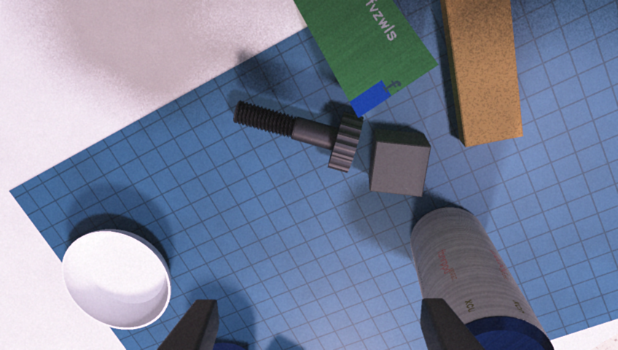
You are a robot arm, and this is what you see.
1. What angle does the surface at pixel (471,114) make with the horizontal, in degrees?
about 0 degrees
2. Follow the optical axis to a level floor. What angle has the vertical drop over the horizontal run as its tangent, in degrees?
about 70 degrees
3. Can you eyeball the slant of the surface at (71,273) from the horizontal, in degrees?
about 67 degrees
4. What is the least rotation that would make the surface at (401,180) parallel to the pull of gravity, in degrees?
about 90 degrees
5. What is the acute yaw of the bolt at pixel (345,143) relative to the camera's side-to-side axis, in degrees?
about 15 degrees
